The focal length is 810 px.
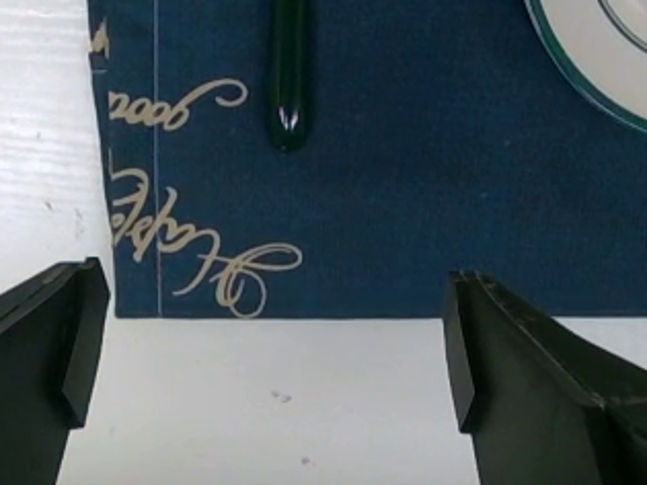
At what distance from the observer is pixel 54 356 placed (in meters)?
0.131

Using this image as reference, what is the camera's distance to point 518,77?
0.289 metres

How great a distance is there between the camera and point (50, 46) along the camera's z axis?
10.85 inches

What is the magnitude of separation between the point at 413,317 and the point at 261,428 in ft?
0.295

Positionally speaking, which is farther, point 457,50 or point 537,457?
point 457,50

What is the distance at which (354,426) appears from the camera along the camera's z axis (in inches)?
14.68

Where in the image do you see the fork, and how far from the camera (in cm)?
(292, 5), 26.7 cm

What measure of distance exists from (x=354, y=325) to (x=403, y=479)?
0.310 ft

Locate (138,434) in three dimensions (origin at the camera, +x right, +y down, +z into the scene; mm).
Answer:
(-84, 87, 369)

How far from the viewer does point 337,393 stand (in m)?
0.362

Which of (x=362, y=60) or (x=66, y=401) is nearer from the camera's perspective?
(x=66, y=401)

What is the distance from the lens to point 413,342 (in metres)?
0.351

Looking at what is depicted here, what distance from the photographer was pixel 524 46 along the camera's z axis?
0.284 m

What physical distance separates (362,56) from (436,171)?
54mm

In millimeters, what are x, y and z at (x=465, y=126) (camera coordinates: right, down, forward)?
(52, -43, 298)

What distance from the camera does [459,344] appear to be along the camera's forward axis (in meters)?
0.147

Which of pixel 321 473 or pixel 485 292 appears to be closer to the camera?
pixel 485 292

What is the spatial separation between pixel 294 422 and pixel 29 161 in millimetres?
164
